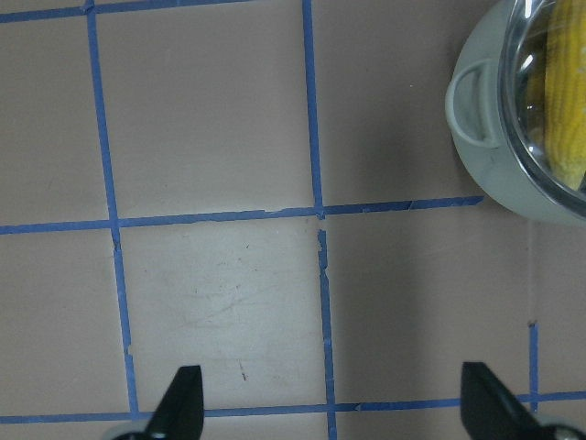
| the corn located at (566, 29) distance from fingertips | 38.6 cm |
